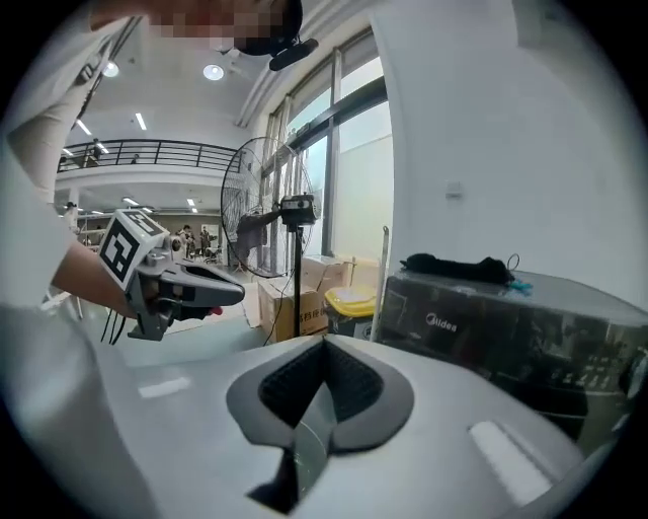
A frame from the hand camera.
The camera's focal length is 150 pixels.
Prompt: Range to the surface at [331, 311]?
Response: around 33.6 in

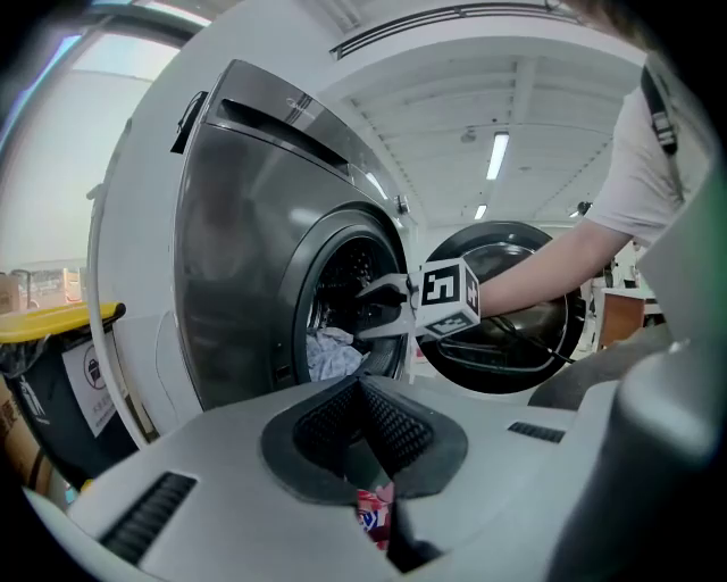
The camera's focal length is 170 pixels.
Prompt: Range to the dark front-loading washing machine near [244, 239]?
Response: around 4.9 in

